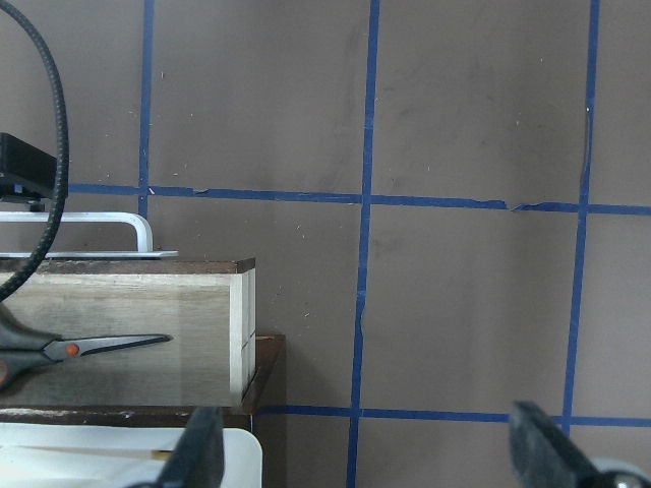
Q1. Which is nearest the camera out of the spot at pixel [523, 299] and the spot at pixel [37, 422]?
A1. spot at pixel [37, 422]

